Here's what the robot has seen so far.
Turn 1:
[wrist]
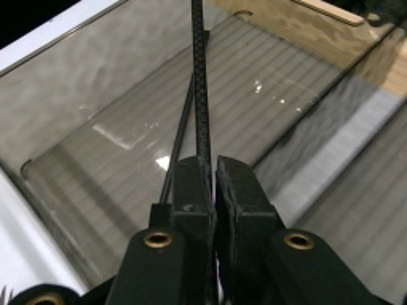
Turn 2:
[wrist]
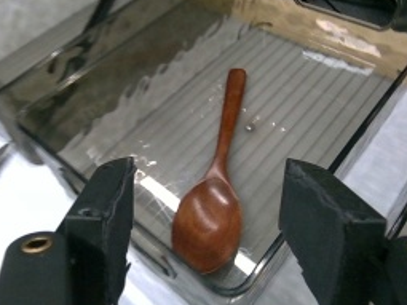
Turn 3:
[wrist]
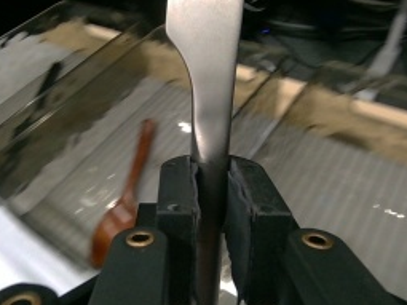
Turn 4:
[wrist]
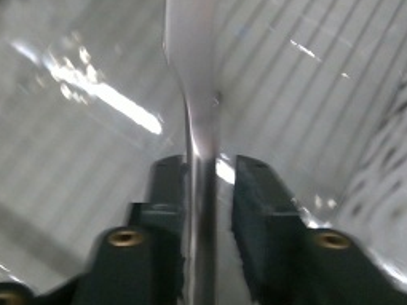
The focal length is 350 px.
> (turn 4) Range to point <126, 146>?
It's roughly 15.3 centimeters from the lens.
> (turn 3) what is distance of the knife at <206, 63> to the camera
The depth is 8.5 centimeters.
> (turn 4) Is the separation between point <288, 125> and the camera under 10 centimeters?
No.
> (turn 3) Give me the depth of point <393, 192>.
About 31.3 centimeters from the camera.
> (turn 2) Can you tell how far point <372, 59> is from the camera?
31.0 centimeters from the camera.
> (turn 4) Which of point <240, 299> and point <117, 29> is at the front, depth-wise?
Point <240, 299> is nearer.
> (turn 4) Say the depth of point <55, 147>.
Approximately 14.8 centimeters.
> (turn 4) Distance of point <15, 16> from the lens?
16.0 centimeters from the camera.
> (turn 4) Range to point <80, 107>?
The depth is 15.4 centimeters.
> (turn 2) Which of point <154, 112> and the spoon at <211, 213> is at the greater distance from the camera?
Point <154, 112> sits farther back.
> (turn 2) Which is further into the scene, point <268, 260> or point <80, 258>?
I'd go with point <268, 260>.
